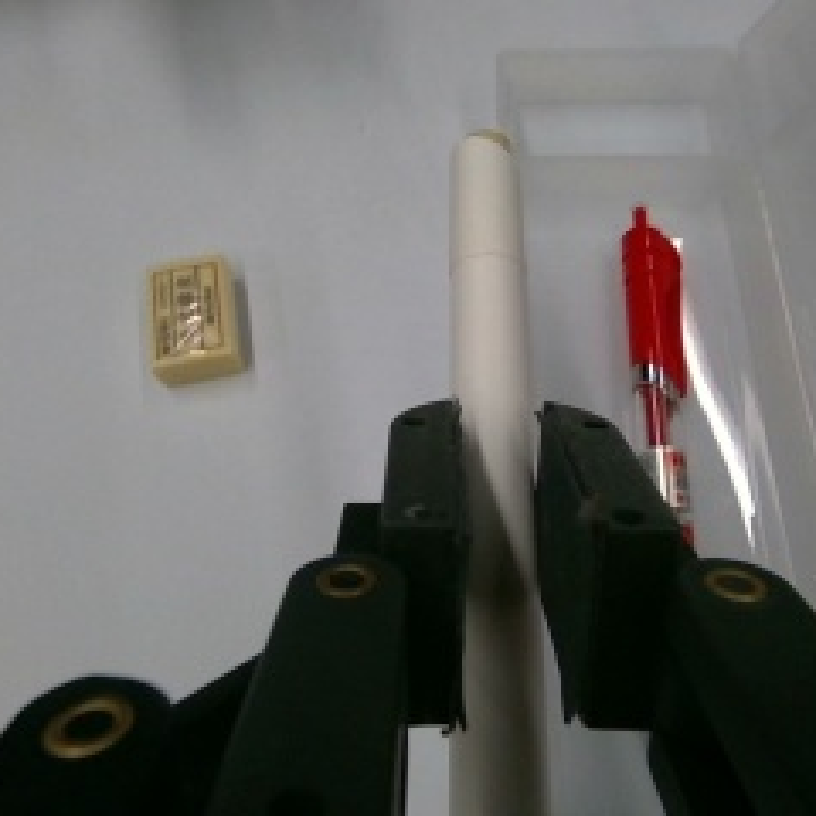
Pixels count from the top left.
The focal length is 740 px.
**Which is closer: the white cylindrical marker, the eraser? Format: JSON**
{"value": "white cylindrical marker"}

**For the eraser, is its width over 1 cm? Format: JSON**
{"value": true}

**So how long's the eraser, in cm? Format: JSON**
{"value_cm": 3}

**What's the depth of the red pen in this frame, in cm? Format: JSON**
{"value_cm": 21}

